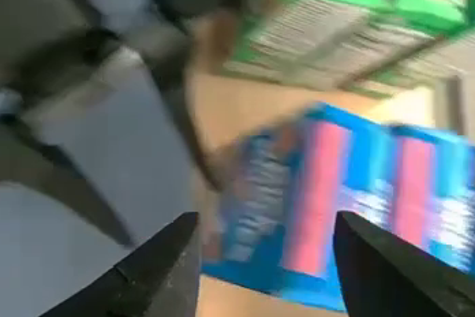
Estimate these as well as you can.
To find the pink strip at pixel (328, 137) in a copy of this photo rotated 180 degrees, should you look on the left or right? Left.
In a selfie-style mirrored version of this photo, is the pink strip at pixel (328, 137) on the right side? No.
